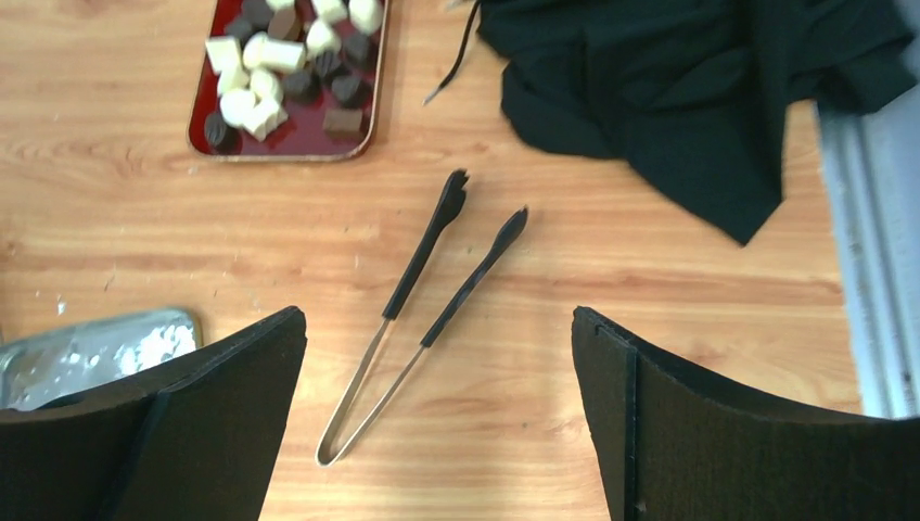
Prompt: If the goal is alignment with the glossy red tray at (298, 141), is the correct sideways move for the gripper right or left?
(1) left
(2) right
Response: (1)

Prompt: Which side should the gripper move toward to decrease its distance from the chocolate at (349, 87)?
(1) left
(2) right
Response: (1)

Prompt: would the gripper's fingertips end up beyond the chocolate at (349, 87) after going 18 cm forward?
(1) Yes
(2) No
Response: (2)

